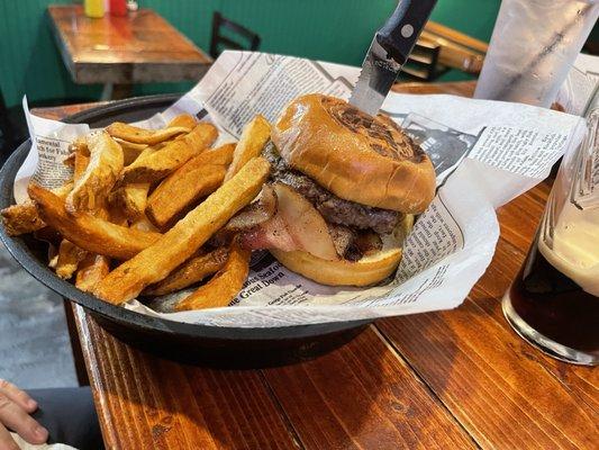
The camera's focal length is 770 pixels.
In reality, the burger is 11 cm wide.
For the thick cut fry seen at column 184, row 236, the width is 2 cm.
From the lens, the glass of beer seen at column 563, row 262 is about 43 cm away.
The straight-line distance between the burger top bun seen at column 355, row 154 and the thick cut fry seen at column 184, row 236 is 11 cm.
